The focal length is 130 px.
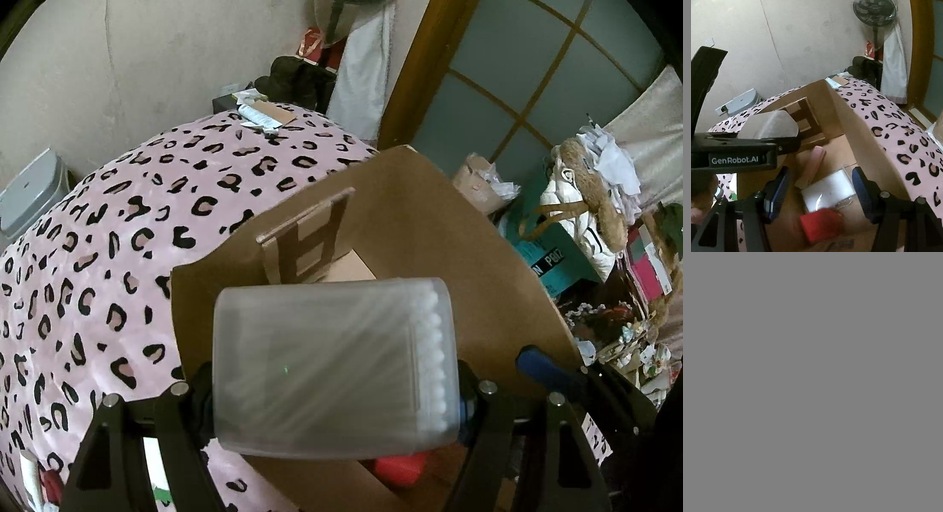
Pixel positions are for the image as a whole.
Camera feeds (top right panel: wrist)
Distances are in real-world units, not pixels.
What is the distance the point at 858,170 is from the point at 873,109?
1.066 ft

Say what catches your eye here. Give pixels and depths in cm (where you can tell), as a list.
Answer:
- swab box [772, 125]: 13.4 cm
- red cube [821, 224]: 15.4 cm
- white packet [828, 191]
- fan [875, 9]

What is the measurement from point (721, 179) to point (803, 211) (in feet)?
0.940

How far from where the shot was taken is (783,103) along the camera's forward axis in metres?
0.219

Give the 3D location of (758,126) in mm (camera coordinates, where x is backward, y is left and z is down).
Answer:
(-142, 67, 0)

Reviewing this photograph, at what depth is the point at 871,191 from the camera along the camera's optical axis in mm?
76

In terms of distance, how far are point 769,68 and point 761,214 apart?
1.195 meters

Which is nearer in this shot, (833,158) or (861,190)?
(861,190)

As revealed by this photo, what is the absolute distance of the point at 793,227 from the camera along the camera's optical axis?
0.156 meters

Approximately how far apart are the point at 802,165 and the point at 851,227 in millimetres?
170

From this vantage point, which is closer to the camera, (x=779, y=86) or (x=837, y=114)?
(x=837, y=114)

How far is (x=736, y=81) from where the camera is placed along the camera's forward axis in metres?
1.004

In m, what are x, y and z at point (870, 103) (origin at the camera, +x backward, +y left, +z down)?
(-0.410, -0.178, -0.077)

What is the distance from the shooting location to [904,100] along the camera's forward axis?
1019 millimetres

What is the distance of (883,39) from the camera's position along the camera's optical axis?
847 mm

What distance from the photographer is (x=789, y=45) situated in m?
0.963

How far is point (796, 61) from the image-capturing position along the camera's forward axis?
1076mm

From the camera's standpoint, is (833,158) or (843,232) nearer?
(843,232)
